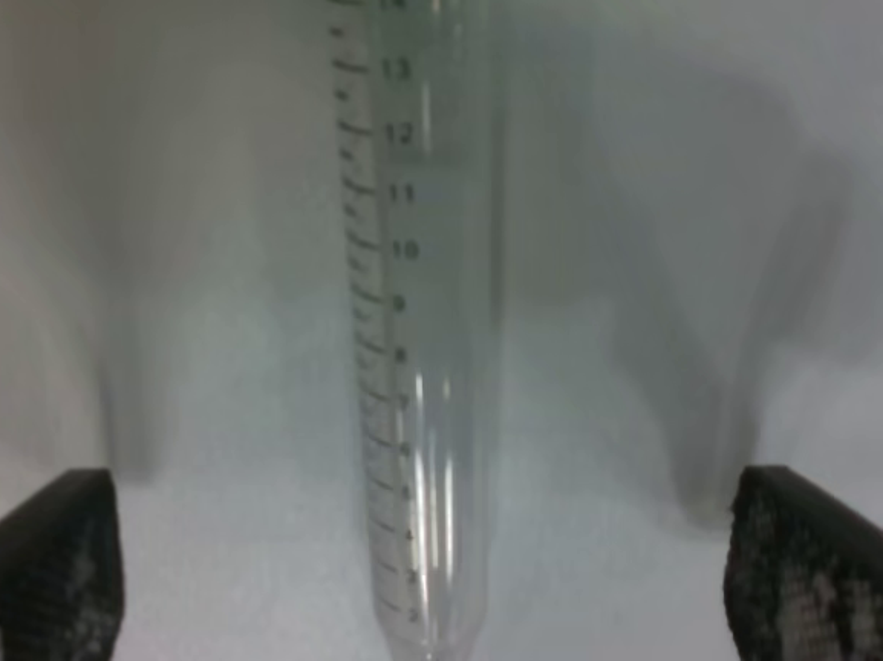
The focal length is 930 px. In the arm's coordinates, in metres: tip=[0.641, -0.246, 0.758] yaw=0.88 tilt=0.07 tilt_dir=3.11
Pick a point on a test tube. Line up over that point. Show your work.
Test tube: at (417, 309)
Going straight down, the gripper lands at: (415, 493)
Error right in the picture ≈ 0.000 m
Error up in the picture ≈ 0.027 m
Picture right, in the arm's axes = (cos(yaw), sin(yaw)) = (cos(0.88), sin(0.88)) = (0.637, 0.771)
Picture up, in the arm's axes = (-sin(yaw), cos(yaw)) = (-0.771, 0.637)
Move = error right × picture right + error up × picture up = 0.000 × (0.637, 0.771) + 0.027 × (-0.771, 0.637) = (-0.021, 0.017) m
Goal = tip + move = (0.641, -0.246) + (-0.021, 0.017) = (0.620, -0.229) m
Distance to move = √((-0.021)² + 0.017²) = 0.027 m
Lined up before moving (within 0.02 m)? 0.027 ≥ 0.02, so no
